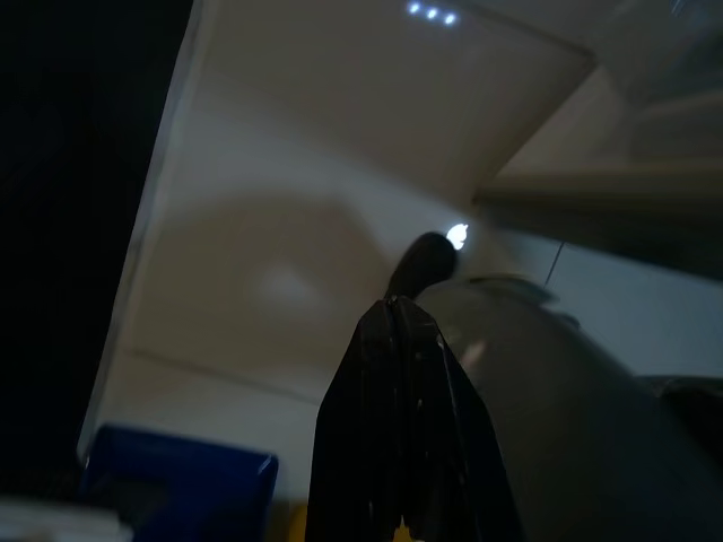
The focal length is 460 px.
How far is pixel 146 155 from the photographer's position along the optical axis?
0.60 meters

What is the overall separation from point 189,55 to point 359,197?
28.7 centimetres

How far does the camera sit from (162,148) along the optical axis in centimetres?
60.6

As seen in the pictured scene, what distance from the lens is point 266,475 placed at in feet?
2.30

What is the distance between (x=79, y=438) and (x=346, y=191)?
532 millimetres

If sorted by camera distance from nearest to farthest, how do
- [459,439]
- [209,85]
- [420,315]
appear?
[459,439] → [420,315] → [209,85]

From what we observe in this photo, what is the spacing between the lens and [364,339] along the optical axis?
0.287 feet

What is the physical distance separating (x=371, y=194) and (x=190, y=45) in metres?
0.30

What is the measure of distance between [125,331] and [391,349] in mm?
658

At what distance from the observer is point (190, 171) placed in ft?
2.02

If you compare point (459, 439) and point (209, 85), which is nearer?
point (459, 439)

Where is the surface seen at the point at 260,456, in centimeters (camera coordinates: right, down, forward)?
(-16.1, 29.1, 69.6)

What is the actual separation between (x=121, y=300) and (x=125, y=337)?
2.06 inches

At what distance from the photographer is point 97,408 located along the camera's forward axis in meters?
0.65

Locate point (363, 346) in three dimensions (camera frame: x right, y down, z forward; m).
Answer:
(0.000, 0.015, 0.086)

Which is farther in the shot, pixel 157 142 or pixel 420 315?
pixel 157 142

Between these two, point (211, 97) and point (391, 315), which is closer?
point (391, 315)

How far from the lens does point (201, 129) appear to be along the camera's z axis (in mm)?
607

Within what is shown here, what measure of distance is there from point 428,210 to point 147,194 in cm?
38.6

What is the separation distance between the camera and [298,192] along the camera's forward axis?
632mm

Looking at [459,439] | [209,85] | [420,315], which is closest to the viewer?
[459,439]

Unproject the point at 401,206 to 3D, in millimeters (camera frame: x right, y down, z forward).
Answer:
(51, -87, 647)

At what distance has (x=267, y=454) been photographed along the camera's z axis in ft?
2.29
